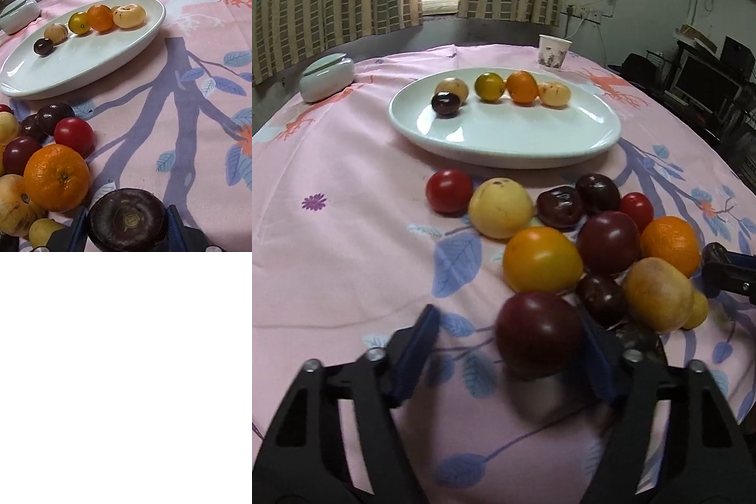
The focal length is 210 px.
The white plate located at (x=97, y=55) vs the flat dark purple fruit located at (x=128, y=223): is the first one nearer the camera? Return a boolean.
False
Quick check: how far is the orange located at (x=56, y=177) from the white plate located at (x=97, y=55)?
Best guess: 187 mm.
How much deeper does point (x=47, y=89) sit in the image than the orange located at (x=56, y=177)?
About 75 mm further away.
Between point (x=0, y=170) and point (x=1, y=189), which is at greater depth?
Point (x=0, y=170), I'd say.
